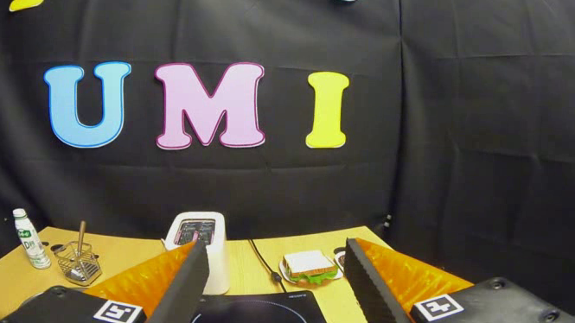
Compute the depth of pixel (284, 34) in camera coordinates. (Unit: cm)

Approximately 85.9cm.

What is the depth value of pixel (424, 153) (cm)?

Roughly 102.3cm from the viewpoint.

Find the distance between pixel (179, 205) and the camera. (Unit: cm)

About 89.7cm from the camera.

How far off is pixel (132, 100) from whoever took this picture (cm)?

It's about 76.3cm away.

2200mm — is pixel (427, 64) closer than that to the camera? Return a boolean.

true

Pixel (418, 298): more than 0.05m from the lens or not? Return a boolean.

true

